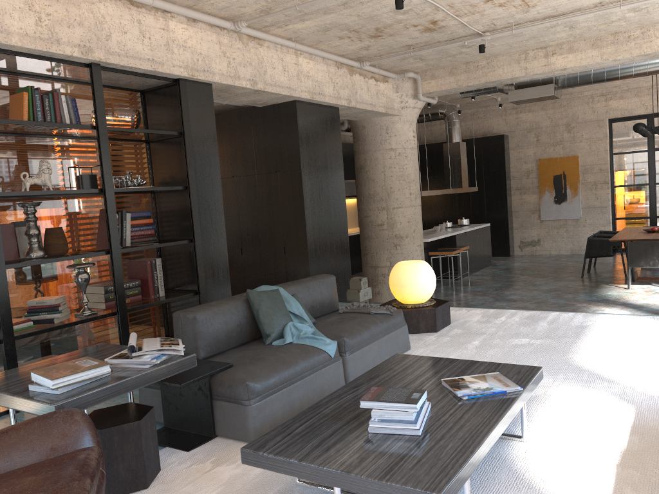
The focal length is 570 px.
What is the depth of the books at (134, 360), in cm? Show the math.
Opposite edges: (107, 357), (160, 358)
Actual span ≈ 28.0 cm
Span in pixels = √((160 - 107)² + (358 - 357)²) = 53 px
Depth = focal length · actual span / span in pixels = 570 · 28.0 / 53 = 301.1 cm
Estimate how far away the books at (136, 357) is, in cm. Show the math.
Opposite edges: (107, 357), (161, 354)
Actual span ≈ 28.7 cm
Span in pixels = √((161 - 107)² + (357 - 354)²) = 54 px
Depth = focal length · actual span / span in pixels = 570 · 28.7 / 54 = 302.9 cm
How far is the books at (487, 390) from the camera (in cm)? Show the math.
Opposite edges: (450, 390), (522, 390)
Actual span ≈ 37.0 cm
Span in pixels = 522 - 450 = 72 px
Depth = focal length · actual span / span in pixels = 570 · 37.0 / 72 = 292.9 cm
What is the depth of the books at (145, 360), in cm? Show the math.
Opposite edges: (105, 360), (176, 353)
Actual span ≈ 38.0 cm
Span in pixels = √((176 - 105)² + (360 - 353)²) = 71 px
Depth = focal length · actual span / span in pixels = 570 · 38.0 / 71 = 305.1 cm
